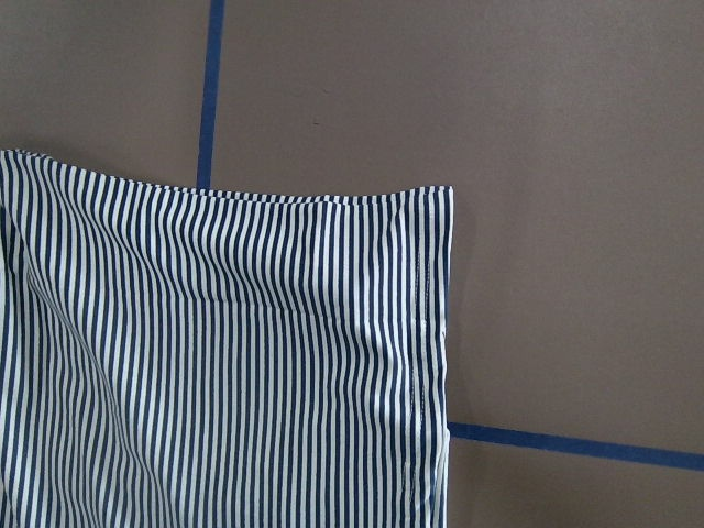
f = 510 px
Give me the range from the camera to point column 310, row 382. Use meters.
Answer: Approximately 0.325 meters.
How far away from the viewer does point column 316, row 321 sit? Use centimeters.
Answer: I'd estimate 31.9 centimeters.
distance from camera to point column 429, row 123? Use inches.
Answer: I'd estimate 12.5 inches.
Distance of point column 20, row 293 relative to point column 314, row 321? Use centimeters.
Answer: 21.4 centimeters
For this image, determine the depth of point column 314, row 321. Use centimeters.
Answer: Somewhere near 31.9 centimeters.
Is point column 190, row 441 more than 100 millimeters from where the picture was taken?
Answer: yes
